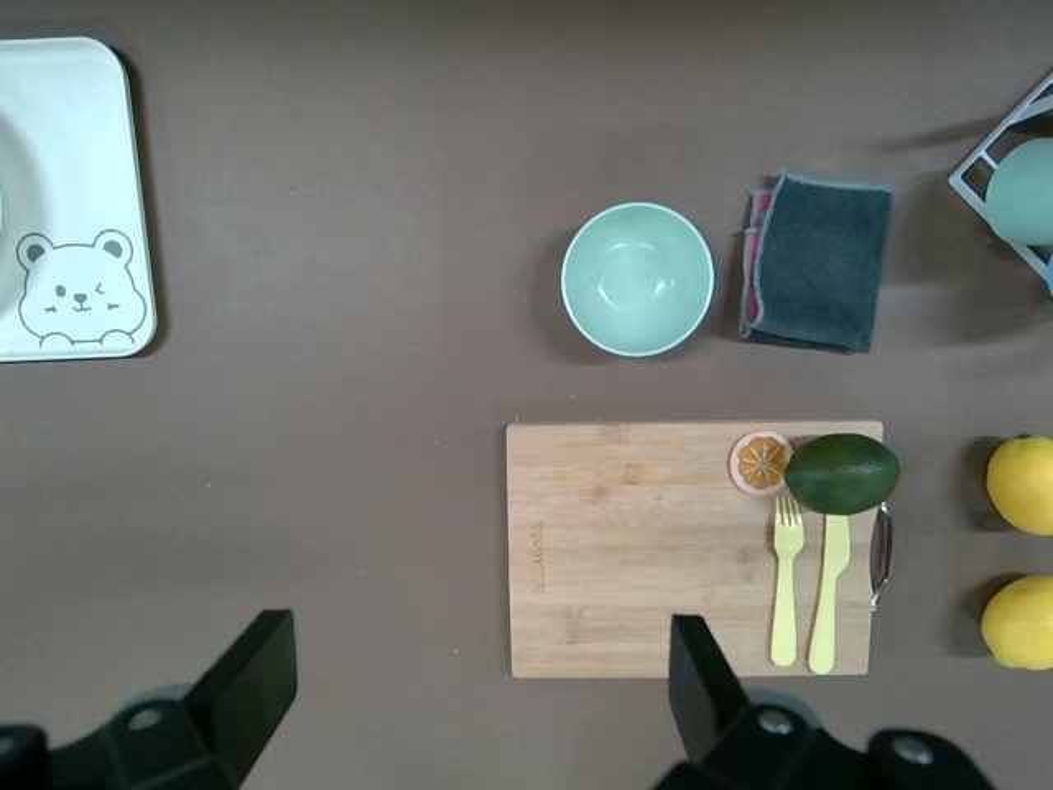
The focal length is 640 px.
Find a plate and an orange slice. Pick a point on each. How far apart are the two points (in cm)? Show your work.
Plate: at (74, 254), depth ≈ 56.4 cm
Orange slice: at (759, 460), depth ≈ 55.4 cm
Gap across the image ≈ 63.4 cm
Depth gap = 56.4 - 55.4 = 1.0 cm
Distance = √(gap across the image² + depth gap²) = √(63.4² + 1.0²) = 63.4 cm
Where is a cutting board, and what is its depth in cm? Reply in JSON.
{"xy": [634, 530], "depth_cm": 57.1}
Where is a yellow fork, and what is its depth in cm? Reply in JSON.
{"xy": [787, 543], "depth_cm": 55.8}
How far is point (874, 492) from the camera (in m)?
0.498
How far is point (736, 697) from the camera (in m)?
0.115
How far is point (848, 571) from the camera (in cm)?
56.9
